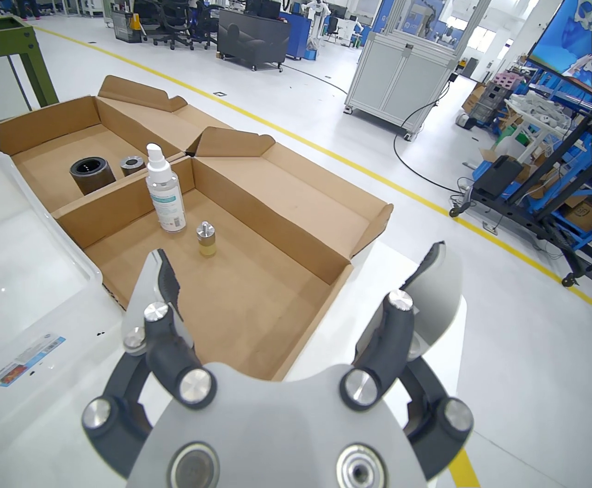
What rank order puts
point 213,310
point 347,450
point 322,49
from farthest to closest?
1. point 322,49
2. point 213,310
3. point 347,450

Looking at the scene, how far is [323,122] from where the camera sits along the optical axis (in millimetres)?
2413

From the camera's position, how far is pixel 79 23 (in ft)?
12.118

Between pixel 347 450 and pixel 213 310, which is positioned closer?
pixel 347 450

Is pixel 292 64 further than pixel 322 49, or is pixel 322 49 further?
pixel 322 49

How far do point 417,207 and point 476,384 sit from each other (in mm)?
1207

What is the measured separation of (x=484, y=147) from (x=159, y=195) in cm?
459.5

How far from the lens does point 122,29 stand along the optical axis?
308.4 centimetres

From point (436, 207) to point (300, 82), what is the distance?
9.278 feet

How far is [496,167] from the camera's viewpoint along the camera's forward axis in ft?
5.199

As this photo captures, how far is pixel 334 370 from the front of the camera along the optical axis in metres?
0.062

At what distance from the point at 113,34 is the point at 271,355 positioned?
18.089ft

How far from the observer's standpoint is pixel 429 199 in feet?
5.970

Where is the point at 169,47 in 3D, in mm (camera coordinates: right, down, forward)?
(-1863, -2955, 3292)

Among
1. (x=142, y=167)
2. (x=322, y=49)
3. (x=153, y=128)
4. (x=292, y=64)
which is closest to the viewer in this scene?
(x=142, y=167)

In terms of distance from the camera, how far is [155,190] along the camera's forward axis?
0.294 metres

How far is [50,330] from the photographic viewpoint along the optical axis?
7.14 inches

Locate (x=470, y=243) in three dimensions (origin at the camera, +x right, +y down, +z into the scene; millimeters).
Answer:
(1325, 60, 1542)

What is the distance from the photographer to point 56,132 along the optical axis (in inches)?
17.39

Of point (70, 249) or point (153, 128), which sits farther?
point (153, 128)

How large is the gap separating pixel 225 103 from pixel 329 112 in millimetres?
1263

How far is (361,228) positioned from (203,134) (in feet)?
1.094

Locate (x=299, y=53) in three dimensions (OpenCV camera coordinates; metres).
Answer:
(0.225, -3.646, 4.279)
